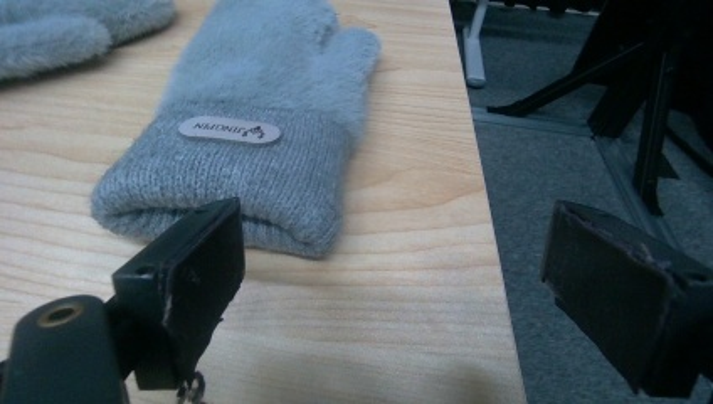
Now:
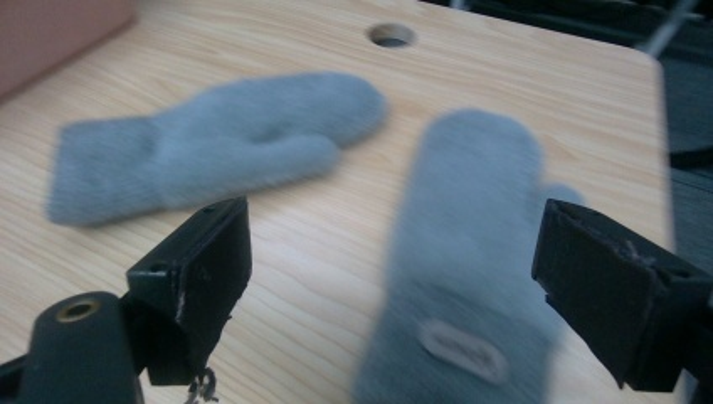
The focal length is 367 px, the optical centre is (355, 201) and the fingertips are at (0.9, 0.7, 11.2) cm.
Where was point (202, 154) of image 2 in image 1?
out of view
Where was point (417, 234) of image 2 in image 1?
[194, 71]
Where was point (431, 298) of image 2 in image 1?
[202, 105]
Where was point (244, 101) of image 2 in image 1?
out of view
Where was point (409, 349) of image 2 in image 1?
[165, 141]
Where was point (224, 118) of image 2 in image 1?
out of view
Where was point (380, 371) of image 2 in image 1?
[127, 166]
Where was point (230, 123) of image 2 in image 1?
out of view
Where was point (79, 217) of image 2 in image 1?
out of view
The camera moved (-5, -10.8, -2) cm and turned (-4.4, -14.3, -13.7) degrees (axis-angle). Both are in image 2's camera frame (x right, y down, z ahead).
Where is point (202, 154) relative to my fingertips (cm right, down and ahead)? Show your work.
In image 1: out of view, so can't triangulate
Estimated depth ~ 22.3 cm
Right of the camera = (x - centre x) * depth / focal length = (202 - 355) * 22.3 / 367 = -9.3 cm
Down from the camera = (y - centre y) * depth / focal length = (154 - 201) * 22.3 / 367 = -2.9 cm
Offset = (right, down, depth) - fingertips = (-9.3, -2.9, 22.3) - (0.9, 0.7, 11.2) = (-10.2, -3.6, 11.1) cm
Between the fingers? no
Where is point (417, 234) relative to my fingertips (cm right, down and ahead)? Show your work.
In image 1: (194, 71)
Lens distortion: small
With the camera's turn undone = (194, 71) rotated by (4.4, 14.3, 13.7) degrees = (327, 25)
Shift in y = 25 - 234 = -209 px
Pixels from centre = 25 - 201 = -176 px
Depth = (focal length * move down - pixels from centre * move ahead) / shift = (367 * (-10.8) - (-176) * (-2)) / (-209) = (-3963.6 - 352) / (-209) = -4315.6 / (-209) = 20.6 cm
Right of the camera = (x - centre x) * depth / focal length = (417 - 355) * 20.6 / 367 = 3.5 cm
Down from the camera = (y - centre y) * depth / focal length = (234 - 201) * 20.6 / 367 = 1.9 cm
Offset = (right, down, depth) - fingertips = (3.5, 1.9, 20.6) - (0.9, 0.7, 11.2) = (2.6, 1.2, 9.4) cm
Between the fingers? no
